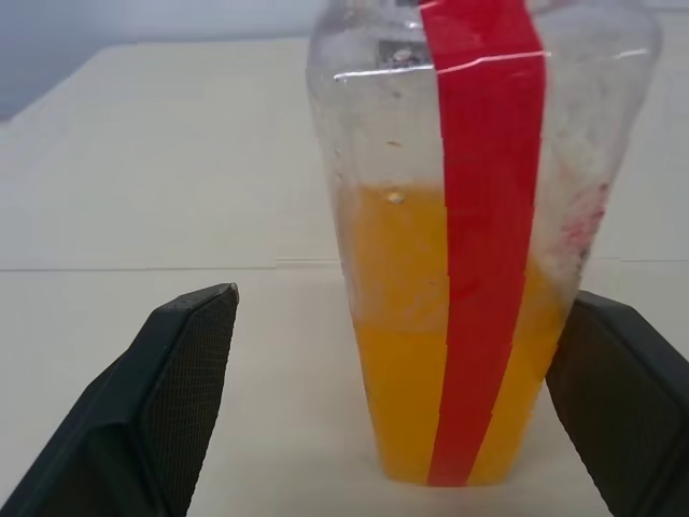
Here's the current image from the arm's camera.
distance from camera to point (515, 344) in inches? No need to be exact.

roughly 3 in

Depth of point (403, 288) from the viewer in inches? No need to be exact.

roughly 3 in

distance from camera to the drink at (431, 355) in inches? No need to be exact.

roughly 3 in

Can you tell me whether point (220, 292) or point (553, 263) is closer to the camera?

point (553, 263)

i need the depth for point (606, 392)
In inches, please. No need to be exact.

roughly 3 in

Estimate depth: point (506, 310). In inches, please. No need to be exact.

roughly 3 in

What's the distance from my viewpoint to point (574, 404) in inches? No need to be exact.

roughly 3 in

